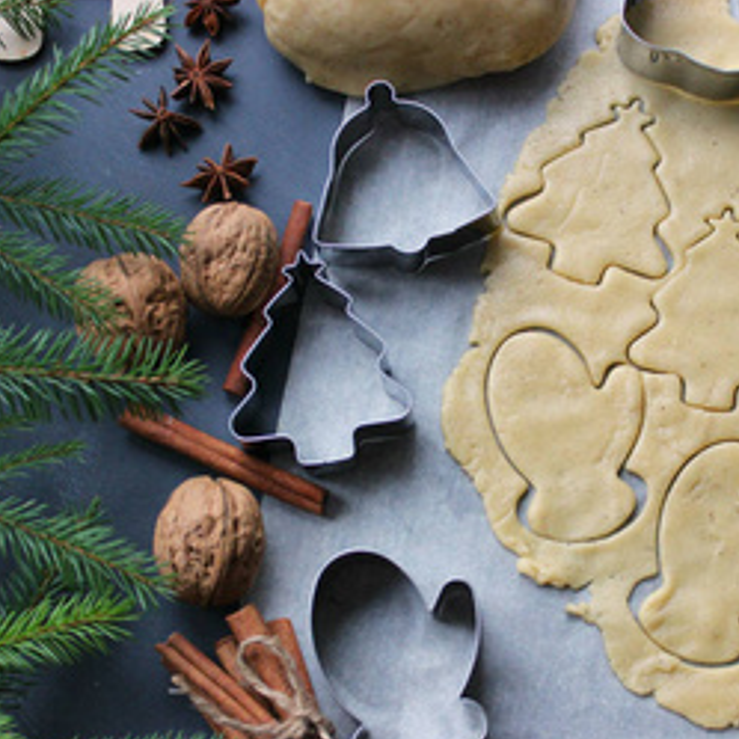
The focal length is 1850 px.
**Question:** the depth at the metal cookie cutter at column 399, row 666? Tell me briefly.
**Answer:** 60 centimeters.

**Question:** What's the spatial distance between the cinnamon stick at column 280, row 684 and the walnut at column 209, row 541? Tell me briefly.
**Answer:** Roughly 5 centimeters.

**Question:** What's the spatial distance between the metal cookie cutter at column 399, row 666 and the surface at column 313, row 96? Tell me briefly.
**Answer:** The distance is about 20 centimeters.

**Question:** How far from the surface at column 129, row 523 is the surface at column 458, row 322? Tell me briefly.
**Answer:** 13 centimeters

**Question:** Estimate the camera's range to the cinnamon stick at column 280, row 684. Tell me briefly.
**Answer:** I'd say 59 centimeters.

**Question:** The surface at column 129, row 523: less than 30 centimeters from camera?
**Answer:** Nope.

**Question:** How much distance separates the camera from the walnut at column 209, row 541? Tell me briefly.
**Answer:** Looks like 59 centimeters.

